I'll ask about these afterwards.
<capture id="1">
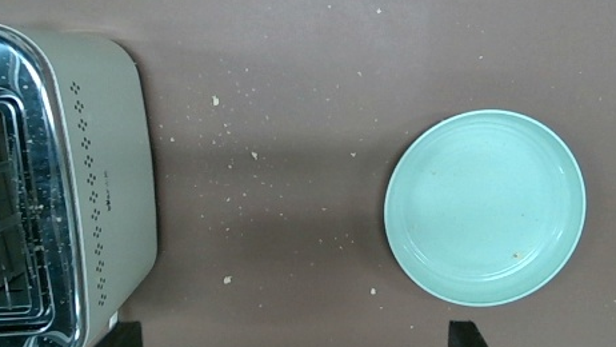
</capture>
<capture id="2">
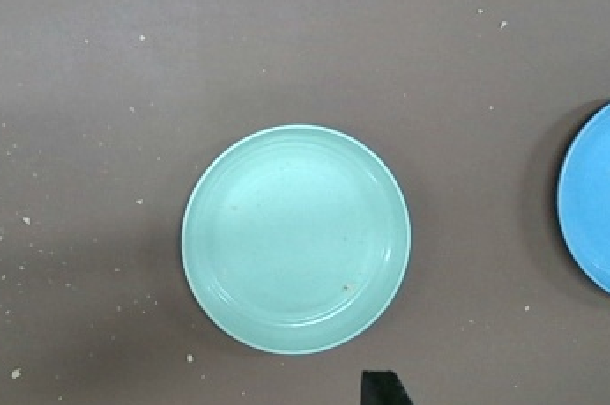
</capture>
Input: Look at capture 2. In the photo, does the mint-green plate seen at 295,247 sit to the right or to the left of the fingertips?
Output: right
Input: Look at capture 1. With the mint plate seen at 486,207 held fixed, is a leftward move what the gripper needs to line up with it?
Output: nope
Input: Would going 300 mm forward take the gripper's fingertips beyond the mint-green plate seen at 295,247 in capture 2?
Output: nope
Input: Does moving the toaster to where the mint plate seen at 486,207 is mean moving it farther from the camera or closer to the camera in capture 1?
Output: farther
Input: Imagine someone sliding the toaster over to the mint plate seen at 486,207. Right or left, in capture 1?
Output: right
